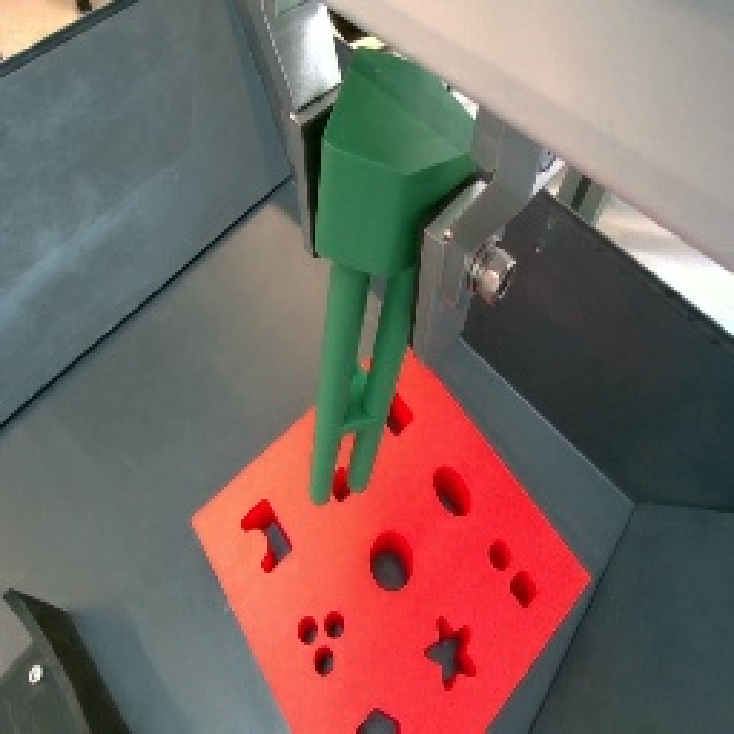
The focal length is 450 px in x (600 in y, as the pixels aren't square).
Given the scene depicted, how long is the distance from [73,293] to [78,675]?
0.934 feet

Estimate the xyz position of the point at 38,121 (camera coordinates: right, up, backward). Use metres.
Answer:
(-0.324, 0.187, -0.449)

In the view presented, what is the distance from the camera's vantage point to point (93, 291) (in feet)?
1.57

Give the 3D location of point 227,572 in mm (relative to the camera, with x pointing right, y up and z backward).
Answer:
(-103, -121, -350)

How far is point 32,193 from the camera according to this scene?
17.66 inches

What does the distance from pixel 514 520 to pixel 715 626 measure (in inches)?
5.73

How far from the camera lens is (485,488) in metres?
0.38

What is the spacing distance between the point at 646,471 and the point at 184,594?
424mm

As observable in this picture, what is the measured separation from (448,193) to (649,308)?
310 mm

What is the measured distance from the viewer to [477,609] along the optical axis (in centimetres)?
34.3

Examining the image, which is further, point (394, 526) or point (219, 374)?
point (219, 374)

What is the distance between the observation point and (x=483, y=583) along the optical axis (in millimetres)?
351

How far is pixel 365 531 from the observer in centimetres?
36.5

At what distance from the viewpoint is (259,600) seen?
0.34m

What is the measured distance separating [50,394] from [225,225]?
0.24 m

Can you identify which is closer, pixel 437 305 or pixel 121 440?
pixel 437 305

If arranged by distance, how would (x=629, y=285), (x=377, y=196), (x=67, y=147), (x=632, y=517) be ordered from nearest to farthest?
(x=377, y=196) → (x=629, y=285) → (x=632, y=517) → (x=67, y=147)

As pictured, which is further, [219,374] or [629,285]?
[219,374]

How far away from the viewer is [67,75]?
46.0 centimetres

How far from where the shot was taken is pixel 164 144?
51.0cm

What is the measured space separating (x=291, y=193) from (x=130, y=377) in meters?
0.26

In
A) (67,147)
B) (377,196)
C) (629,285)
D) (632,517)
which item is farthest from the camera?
(67,147)

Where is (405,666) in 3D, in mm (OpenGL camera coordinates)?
(35, -165, -327)
